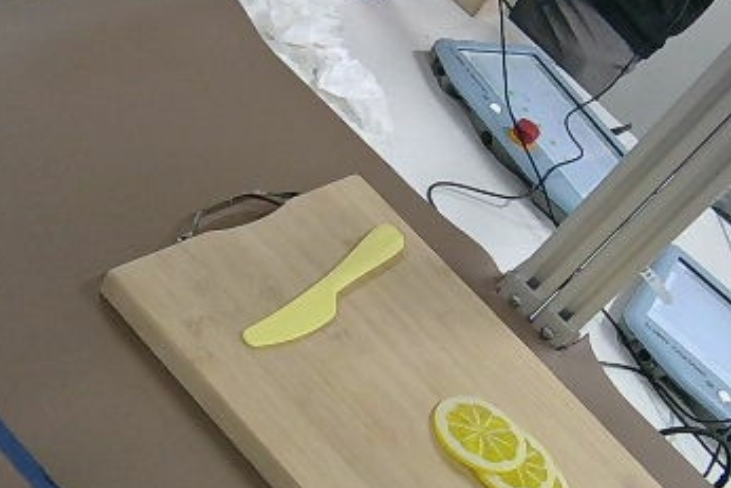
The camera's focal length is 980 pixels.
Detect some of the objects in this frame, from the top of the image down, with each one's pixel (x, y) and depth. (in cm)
yellow knife: [313, 309], 57.2 cm
lemon slice: [476, 434], 57.1 cm

